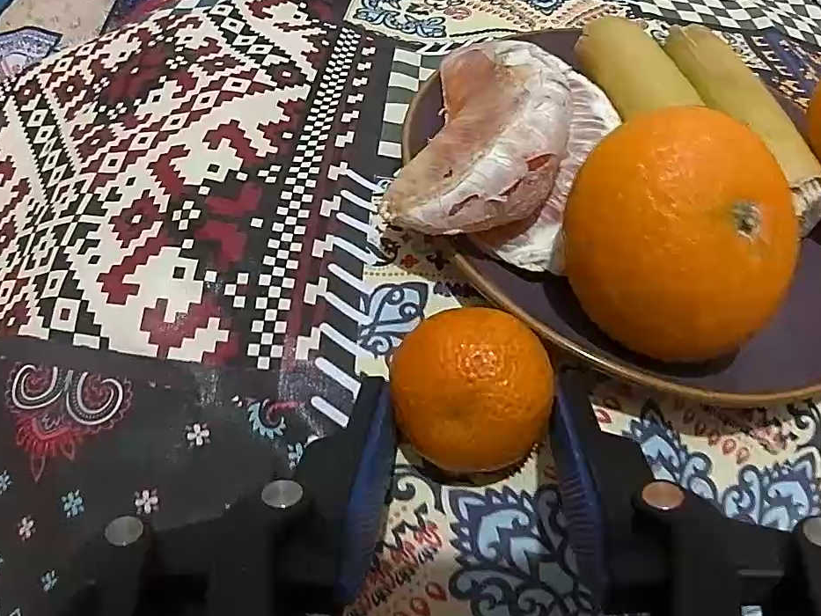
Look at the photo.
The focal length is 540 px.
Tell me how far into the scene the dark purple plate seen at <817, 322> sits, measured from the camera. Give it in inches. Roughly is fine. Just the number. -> 6
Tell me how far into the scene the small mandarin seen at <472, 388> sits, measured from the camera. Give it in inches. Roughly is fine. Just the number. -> 4
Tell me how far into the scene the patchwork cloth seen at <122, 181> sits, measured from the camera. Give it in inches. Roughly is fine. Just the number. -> 6
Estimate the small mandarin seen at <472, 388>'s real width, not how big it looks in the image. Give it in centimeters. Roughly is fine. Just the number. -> 3
